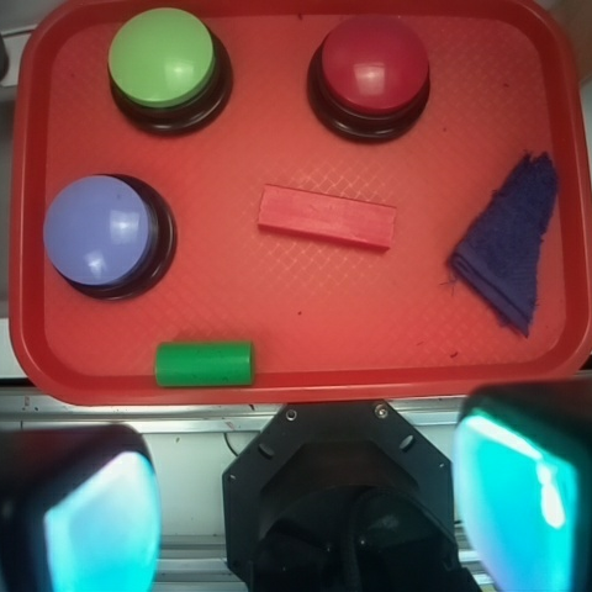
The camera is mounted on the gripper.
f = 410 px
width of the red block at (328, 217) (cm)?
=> 2.9 cm
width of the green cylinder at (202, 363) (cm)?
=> 2.8 cm
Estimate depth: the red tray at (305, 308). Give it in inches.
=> 11.2 in
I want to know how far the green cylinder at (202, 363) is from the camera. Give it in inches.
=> 10.1 in
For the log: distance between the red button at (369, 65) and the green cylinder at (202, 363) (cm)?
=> 21.9 cm
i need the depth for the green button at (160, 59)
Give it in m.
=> 0.256 m
